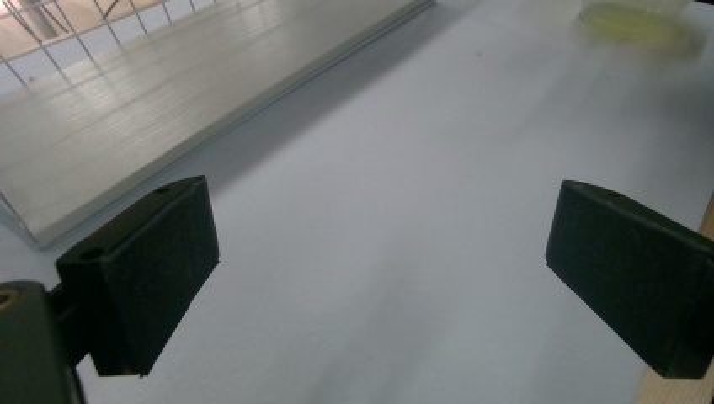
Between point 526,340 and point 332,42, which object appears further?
point 332,42

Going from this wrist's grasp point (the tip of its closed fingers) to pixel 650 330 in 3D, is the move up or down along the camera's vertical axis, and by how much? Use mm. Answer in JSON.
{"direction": "down", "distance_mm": 19}

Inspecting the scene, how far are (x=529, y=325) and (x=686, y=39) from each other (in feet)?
1.114

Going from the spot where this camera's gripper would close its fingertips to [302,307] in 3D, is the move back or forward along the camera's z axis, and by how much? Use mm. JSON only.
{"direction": "forward", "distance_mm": 69}

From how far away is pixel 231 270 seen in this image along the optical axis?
0.634 feet

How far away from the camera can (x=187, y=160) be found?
24.3 centimetres

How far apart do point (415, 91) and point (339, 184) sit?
0.362 feet

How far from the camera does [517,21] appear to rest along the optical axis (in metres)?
0.355

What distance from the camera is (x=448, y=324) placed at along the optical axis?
0.175 meters

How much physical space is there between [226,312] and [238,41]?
0.237 m

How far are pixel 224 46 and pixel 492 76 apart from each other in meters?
0.225

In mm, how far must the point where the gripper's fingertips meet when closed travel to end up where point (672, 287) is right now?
68

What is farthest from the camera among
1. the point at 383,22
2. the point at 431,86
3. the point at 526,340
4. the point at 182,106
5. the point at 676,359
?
the point at 383,22

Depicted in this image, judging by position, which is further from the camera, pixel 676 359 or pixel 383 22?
pixel 383 22

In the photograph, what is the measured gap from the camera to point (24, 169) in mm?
222

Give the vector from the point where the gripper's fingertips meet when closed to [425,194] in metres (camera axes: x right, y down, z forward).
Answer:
(0.032, -0.007, 0.114)

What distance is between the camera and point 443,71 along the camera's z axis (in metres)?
0.304

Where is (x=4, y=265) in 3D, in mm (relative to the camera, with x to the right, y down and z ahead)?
(-191, 34, 196)

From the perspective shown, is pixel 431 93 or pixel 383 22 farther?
pixel 383 22

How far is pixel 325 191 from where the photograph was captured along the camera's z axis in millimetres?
227

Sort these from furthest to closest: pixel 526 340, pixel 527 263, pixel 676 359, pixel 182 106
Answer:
pixel 182 106
pixel 527 263
pixel 526 340
pixel 676 359

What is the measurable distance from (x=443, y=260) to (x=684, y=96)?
253mm

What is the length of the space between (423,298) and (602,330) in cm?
8.5

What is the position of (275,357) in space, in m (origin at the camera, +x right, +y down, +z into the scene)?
(-0.037, 0.071, 0.166)

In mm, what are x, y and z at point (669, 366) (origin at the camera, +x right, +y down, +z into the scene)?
(50, 26, 58)

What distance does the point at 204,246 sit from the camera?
90 mm

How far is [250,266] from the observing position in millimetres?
195
